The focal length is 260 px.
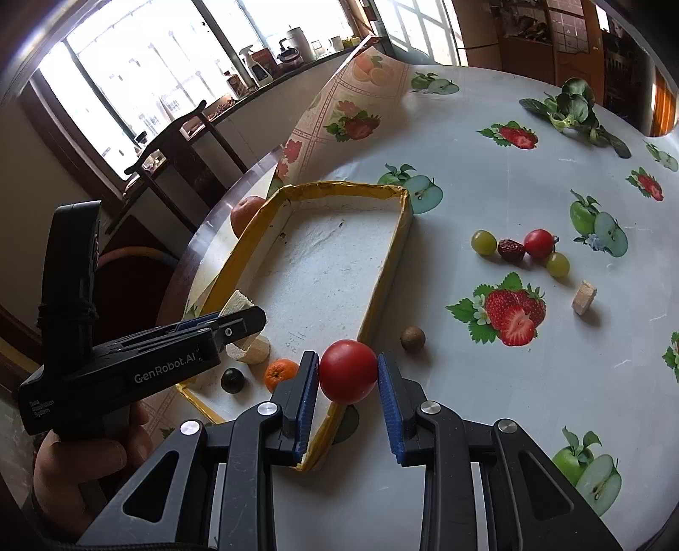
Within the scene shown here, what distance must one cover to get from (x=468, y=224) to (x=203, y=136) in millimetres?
1158

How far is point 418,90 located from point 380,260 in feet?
1.15

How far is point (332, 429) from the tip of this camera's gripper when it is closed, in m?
0.09

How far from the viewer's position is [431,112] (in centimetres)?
32.8

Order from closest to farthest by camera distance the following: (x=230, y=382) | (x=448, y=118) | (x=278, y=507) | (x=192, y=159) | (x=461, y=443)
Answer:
1. (x=461, y=443)
2. (x=278, y=507)
3. (x=230, y=382)
4. (x=448, y=118)
5. (x=192, y=159)

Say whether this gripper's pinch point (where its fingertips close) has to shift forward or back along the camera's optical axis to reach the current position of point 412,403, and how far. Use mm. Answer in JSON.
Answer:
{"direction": "back", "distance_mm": 49}

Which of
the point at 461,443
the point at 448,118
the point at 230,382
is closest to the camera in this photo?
the point at 461,443

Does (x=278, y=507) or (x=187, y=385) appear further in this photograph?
(x=187, y=385)

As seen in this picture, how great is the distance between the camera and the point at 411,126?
1.096 ft

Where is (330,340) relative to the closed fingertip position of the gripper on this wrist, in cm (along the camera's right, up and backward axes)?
(-1.6, -1.0, -11.5)

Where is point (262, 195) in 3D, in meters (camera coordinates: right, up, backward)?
(-0.182, 0.209, -0.518)

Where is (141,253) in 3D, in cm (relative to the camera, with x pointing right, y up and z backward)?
(-95.3, 17.6, -92.9)

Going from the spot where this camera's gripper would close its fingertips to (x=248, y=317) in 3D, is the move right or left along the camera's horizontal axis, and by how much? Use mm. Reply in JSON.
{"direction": "left", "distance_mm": 71}

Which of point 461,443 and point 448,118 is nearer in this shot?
point 461,443

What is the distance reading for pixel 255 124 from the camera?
1.02 meters

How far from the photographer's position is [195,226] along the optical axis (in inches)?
40.73

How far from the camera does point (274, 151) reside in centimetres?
64.2

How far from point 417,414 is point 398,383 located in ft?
0.06

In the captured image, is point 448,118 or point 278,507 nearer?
point 278,507

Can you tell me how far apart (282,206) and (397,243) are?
187mm

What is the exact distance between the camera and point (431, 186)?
293 millimetres

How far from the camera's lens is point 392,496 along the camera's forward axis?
0.15m

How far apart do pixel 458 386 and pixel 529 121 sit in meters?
0.40

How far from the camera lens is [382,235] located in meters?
0.29

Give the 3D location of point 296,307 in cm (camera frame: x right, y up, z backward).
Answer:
(-5.4, -1.8, -28.0)

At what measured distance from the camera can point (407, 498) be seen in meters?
0.15

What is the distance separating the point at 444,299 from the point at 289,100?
4.363 feet
